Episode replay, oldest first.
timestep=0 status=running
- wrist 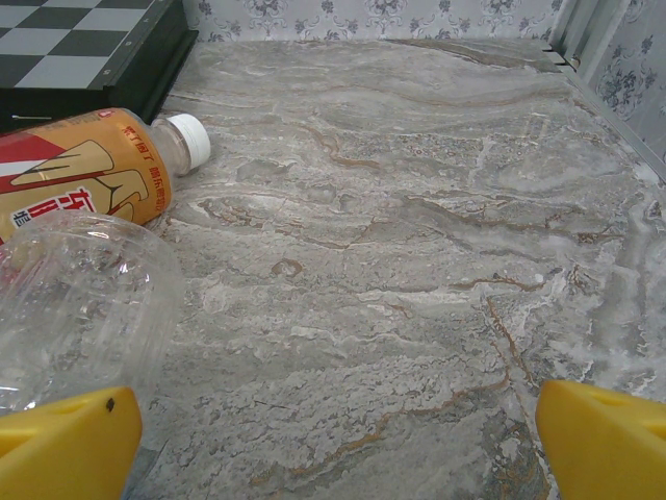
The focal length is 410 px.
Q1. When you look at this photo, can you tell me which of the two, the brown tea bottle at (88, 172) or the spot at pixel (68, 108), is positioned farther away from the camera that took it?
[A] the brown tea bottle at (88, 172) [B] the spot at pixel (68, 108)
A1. B

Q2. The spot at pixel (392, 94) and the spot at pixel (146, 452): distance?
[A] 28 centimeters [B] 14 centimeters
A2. A

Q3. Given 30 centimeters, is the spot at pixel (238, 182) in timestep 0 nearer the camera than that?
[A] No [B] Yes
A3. B

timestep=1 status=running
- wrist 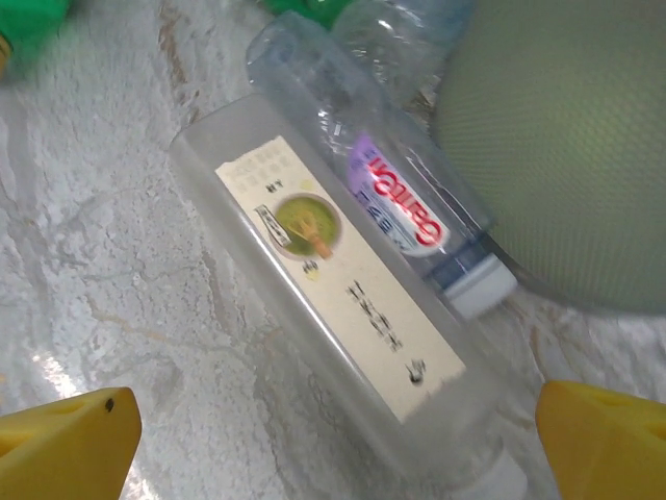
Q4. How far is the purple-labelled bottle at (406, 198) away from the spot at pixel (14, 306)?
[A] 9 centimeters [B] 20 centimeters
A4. B

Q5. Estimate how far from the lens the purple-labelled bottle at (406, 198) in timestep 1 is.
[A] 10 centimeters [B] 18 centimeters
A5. B

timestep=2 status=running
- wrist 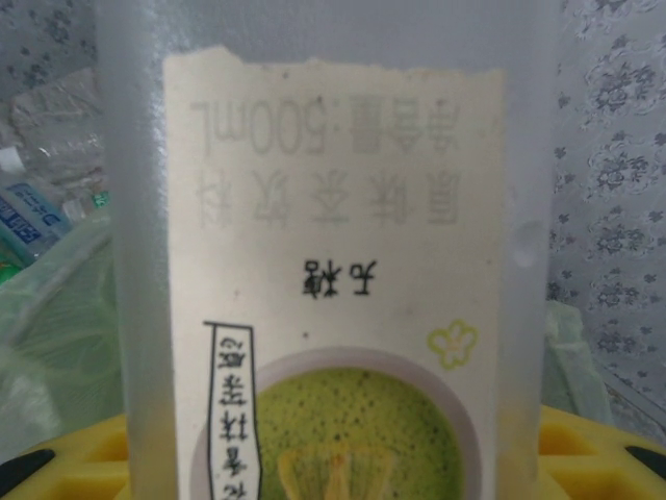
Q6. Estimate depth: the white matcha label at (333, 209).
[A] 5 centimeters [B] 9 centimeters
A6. A

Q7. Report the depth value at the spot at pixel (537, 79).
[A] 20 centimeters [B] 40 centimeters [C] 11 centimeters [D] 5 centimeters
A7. D

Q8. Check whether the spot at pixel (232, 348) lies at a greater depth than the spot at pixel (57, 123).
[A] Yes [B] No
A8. B

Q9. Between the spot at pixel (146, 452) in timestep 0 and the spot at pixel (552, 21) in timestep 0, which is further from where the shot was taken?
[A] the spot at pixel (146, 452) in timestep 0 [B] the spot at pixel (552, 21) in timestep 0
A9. B

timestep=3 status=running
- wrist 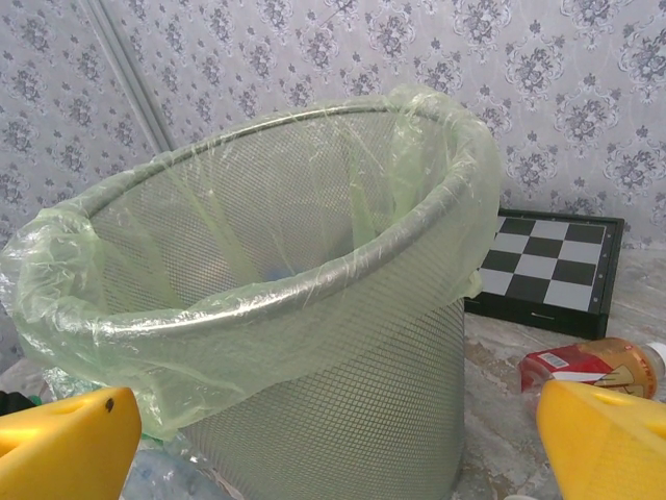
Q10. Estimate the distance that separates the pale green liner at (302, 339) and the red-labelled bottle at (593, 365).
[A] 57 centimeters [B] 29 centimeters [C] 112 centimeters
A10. B

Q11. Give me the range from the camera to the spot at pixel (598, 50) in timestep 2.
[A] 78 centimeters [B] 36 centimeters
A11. B

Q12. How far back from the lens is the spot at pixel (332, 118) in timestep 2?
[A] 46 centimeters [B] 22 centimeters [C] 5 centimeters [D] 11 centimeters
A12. C

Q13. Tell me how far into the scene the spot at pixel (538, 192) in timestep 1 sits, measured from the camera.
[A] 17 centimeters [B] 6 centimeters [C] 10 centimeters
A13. A

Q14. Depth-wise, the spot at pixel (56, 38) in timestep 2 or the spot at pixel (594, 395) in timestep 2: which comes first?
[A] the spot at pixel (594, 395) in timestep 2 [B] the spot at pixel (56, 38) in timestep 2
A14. A

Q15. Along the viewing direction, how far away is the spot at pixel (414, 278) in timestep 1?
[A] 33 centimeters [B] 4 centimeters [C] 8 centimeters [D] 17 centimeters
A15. D

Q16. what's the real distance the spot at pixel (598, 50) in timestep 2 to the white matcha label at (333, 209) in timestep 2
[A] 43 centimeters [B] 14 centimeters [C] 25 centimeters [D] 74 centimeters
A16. A

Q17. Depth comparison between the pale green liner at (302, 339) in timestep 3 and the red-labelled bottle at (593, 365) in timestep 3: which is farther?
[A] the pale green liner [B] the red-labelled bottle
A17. B

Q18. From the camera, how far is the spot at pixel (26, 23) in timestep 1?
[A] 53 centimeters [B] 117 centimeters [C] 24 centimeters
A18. C

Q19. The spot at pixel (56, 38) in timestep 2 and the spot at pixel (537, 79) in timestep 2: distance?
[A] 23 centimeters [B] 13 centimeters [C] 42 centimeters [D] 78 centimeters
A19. D

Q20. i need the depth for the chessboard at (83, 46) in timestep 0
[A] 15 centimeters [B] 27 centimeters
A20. B

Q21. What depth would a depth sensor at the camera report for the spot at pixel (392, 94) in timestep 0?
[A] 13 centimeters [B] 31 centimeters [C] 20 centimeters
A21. B

